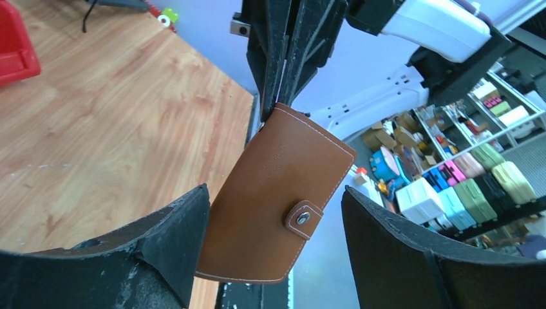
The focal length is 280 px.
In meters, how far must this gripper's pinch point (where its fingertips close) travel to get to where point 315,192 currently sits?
0.03

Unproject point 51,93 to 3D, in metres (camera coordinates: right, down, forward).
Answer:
(-0.288, -0.081, 0.349)

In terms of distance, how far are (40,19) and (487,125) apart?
16.138 feet

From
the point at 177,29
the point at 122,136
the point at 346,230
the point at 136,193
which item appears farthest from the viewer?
the point at 177,29

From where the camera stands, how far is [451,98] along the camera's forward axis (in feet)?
1.45

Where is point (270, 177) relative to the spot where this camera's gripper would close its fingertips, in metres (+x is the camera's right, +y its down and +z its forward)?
(-0.003, -0.007, 0.001)

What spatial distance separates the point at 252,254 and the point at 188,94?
1.505 feet

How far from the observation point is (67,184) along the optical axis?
0.30 meters

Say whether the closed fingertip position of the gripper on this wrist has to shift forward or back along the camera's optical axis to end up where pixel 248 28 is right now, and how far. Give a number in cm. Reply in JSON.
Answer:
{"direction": "forward", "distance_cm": 5.2}

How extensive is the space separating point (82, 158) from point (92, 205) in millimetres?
63

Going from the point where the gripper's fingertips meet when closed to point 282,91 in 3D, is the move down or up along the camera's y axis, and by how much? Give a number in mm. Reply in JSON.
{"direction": "up", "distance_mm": 53}

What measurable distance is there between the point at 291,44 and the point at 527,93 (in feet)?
16.24

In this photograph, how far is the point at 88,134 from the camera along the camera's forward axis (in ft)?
1.16

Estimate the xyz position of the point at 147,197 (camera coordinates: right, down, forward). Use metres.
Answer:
(-0.172, 0.053, 0.364)

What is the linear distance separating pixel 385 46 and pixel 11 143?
0.72 m

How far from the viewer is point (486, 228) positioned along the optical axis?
3.28m

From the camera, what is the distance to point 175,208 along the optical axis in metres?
0.10

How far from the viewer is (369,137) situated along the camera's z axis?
407.9 cm

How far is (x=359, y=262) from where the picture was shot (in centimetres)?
11.6

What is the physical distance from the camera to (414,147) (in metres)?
4.27

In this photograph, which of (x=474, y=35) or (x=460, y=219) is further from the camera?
(x=460, y=219)

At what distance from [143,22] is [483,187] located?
161.76 inches

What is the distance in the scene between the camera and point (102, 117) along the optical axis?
0.38m

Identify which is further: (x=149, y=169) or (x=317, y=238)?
(x=317, y=238)

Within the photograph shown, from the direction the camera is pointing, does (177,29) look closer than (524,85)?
Yes

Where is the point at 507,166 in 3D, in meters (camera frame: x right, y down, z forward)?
(2.837, 0.114, 3.408)

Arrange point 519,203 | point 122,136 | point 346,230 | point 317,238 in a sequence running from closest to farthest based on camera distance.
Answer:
1. point 346,230
2. point 122,136
3. point 317,238
4. point 519,203
